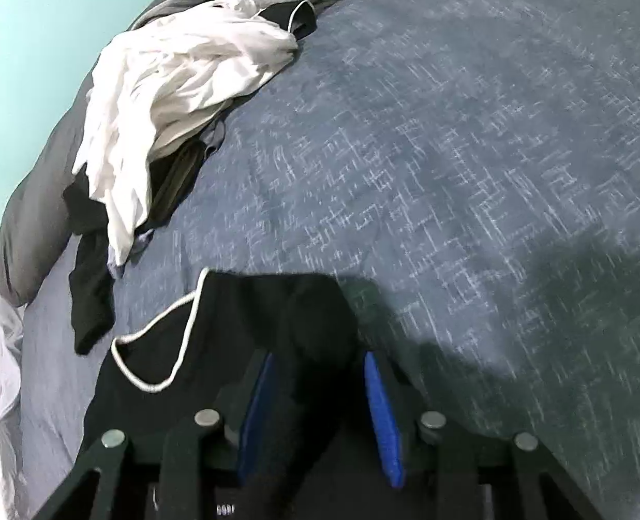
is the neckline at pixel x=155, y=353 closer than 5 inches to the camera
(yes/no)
No
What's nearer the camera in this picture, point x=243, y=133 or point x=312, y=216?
point x=312, y=216
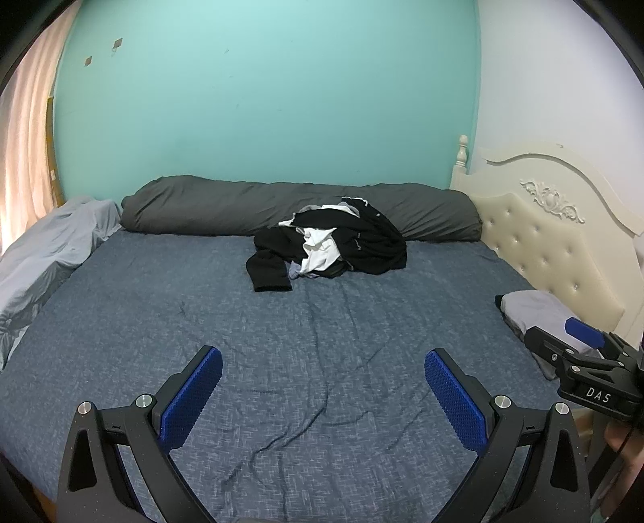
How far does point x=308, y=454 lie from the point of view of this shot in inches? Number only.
13.8
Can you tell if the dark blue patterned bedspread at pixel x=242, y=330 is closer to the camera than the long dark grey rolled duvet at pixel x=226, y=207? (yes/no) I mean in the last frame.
Yes
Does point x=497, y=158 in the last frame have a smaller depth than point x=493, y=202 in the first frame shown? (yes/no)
No
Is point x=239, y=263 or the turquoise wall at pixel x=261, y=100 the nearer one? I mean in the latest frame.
point x=239, y=263
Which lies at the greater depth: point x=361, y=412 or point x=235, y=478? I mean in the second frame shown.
point x=361, y=412
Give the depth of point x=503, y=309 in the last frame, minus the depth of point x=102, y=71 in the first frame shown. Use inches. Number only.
13.8
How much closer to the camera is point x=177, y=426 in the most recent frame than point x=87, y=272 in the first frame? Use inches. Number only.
12.4
